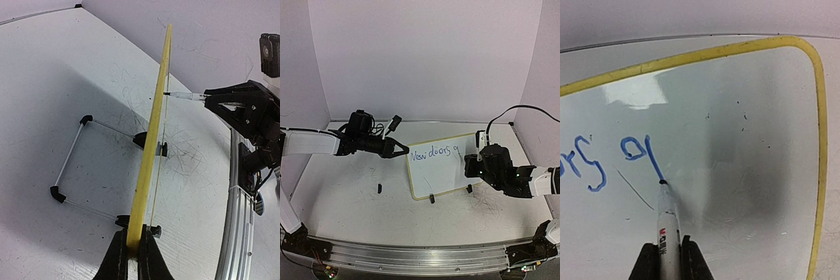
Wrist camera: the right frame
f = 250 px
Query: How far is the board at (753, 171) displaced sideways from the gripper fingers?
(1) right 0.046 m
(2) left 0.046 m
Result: 1
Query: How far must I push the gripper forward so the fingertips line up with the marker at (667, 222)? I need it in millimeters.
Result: 17 mm
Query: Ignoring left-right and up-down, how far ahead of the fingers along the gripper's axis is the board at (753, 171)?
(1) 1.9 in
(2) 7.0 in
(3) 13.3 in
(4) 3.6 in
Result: 1
